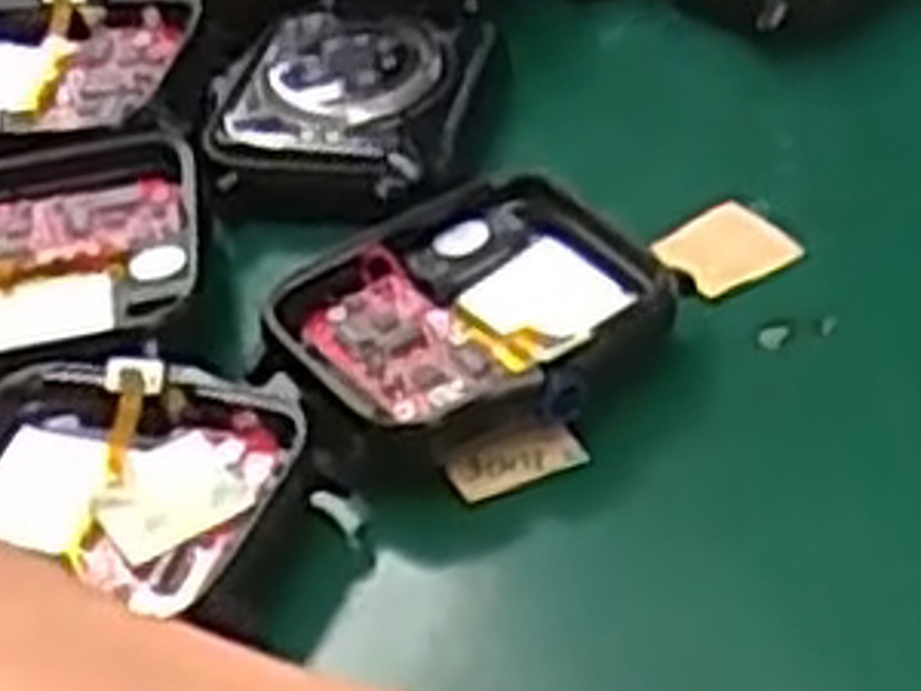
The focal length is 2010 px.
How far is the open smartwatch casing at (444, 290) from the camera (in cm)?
24.1
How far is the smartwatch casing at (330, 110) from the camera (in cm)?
28.0
